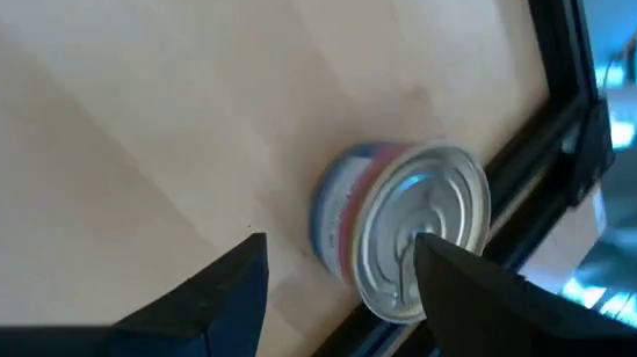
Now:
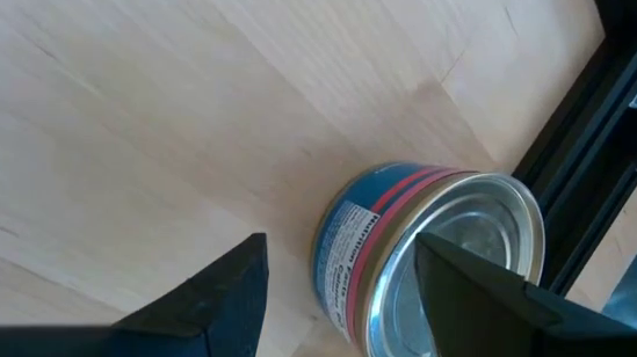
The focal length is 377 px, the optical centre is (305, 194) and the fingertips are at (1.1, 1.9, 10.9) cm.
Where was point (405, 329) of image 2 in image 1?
[381, 256]
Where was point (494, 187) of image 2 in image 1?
[455, 156]
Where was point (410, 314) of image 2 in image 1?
[385, 245]
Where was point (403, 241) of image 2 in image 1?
[380, 195]
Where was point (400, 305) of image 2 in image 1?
[380, 235]
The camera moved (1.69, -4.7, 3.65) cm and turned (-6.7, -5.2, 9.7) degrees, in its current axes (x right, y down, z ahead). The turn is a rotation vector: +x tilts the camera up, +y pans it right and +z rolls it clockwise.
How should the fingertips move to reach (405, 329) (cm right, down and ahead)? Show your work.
Same point in image 1: (381, 256)
Lens distortion: small
With the camera's turn undone = (381, 256) rotated by (6.7, 5.2, -9.7) degrees = (422, 196)
Disparity in y = 196 − 329 = -133 px
Pixels from centre = 196 − 194 = 2 px
Depth = (focal length × move down − pixels from centre × move ahead) / disparity = (377 × (-4.7) − 2 × 3.65) / (-133) = (-1771.9 − 7.3) / (-133) = -1779.2 / (-133) = 13.4 cm
Right of the camera = (x − centre x) × depth / focal length = (405 − 305) × 13.4 / 377 = 3.6 cm
Down from the camera = (y − centre y) × depth / focal length = (329 − 194) × 13.4 / 377 = 4.8 cm
From the fingertips = (right, down, depth) − fingertips = (3.6, 4.8, 13.4) − (1.1, 1.9, 10.9) = (2.5, 2.9, 2.5) cm
Would closing now pinch that exact spot? no
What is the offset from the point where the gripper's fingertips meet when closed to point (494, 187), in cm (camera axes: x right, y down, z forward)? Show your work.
Same point in image 1: (455, 156)
Lens distortion: small
With the camera's turn undone = (455, 156) rotated by (6.7, 5.2, -9.7) degrees = (487, 79)
Disparity in y = 79 − 187 = -108 px
Pixels from centre = 79 − 194 = -115 px
Depth = (focal length × move down − pixels from centre × move ahead) / disparity = (377 × (-4.7) − (-115) × 3.65) / (-108) = (-1771.9 − (-419.75)) / (-108) = -1352.15 / (-108) = 12.5 cm
Right of the camera = (x − centre x) × depth / focal length = (494 − 305) × 12.5 / 377 = 6.3 cm
Down from the camera = (y − centre y) × depth / focal length = (187 − 194) × 12.5 / 377 = -0.2 cm
From the fingertips = (right, down, depth) − fingertips = (6.3, -0.2, 12.5) − (1.1, 1.9, 10.9) = (5.2, -2.1, 1.6) cm
Would closing now pinch that exact spot? no
